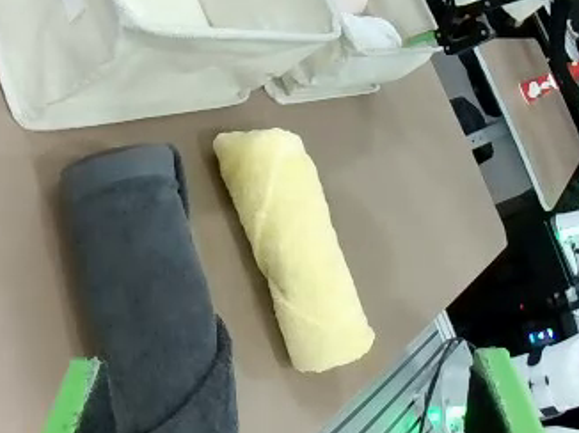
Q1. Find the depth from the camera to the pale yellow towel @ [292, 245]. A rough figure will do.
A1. 54 cm

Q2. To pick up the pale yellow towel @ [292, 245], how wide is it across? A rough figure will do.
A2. 8 cm

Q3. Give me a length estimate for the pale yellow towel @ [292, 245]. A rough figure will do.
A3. 21 cm

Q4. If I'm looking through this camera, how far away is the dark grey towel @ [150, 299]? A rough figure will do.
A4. 39 cm

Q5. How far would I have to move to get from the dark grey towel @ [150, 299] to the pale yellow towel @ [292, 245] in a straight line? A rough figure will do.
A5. 18 cm

